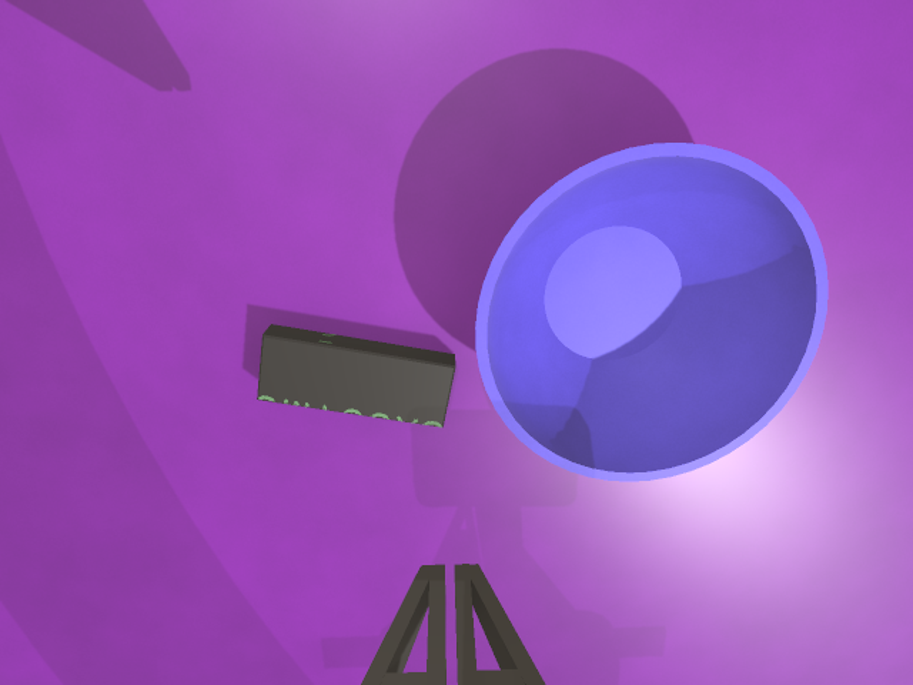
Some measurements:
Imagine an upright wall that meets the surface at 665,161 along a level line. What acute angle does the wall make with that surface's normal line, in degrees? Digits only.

71

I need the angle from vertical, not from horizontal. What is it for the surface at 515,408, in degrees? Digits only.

18

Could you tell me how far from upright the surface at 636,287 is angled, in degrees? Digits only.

90

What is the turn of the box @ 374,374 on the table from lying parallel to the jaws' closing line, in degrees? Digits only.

12

